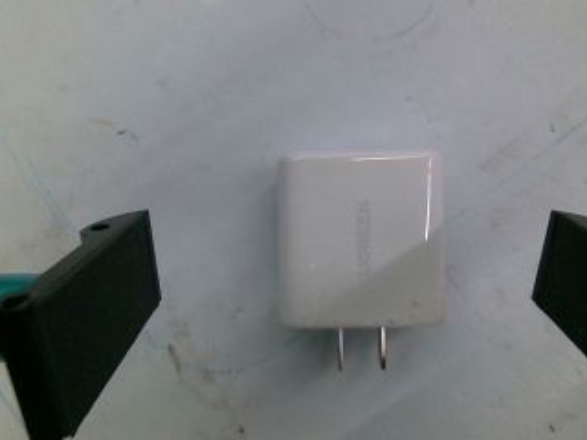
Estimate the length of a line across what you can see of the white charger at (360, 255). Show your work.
Real size ≈ 4.8 cm
Opposite edges: (358, 154), (362, 326)
Apparent size = √((362 - 358)² + (326 - 154)²) = 172 px
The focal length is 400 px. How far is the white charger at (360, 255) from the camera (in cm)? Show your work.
Depth = focal length · real size / apparent size = 400 · 4.8 / 172 = 11.2 cm
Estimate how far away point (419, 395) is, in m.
0.136
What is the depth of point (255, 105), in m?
0.140
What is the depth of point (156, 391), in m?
0.137
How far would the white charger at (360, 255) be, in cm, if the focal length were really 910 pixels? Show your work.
Depth = focal length · real size / apparent size = 910 · 4.8 / 172 = 25.4 cm
